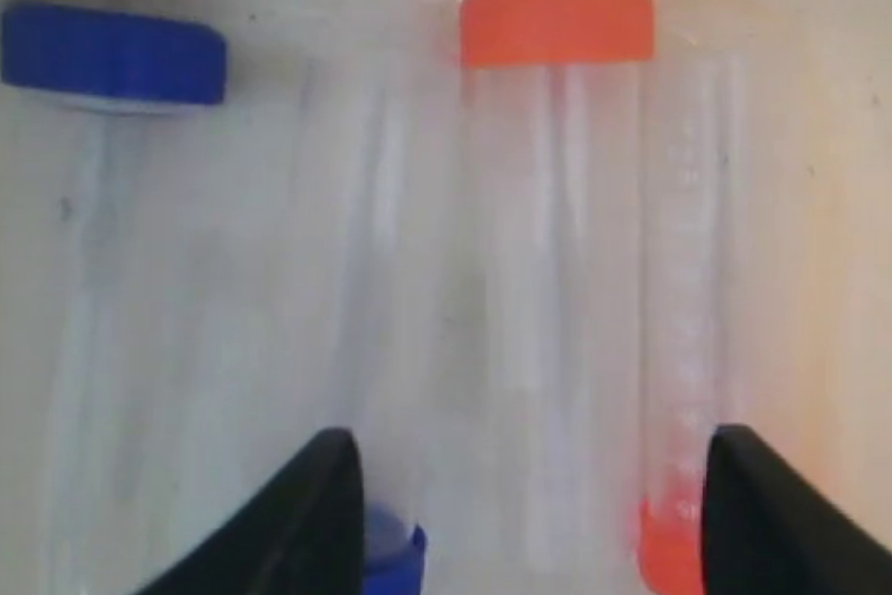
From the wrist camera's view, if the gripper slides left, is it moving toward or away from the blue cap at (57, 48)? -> toward
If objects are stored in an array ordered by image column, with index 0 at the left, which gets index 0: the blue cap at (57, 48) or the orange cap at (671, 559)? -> the blue cap
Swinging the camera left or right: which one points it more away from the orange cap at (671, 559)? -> left
